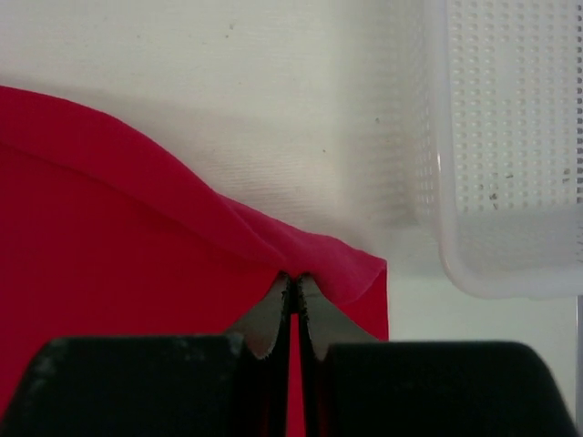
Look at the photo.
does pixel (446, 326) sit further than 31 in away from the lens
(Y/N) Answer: N
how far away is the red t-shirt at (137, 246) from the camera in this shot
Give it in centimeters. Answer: 25.7 cm
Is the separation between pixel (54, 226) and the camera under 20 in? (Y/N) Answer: Y
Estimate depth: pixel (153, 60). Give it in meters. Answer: 0.271 m
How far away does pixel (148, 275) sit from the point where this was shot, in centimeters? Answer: 25.9 cm
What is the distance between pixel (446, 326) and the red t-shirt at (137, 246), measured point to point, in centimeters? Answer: 27.6 cm
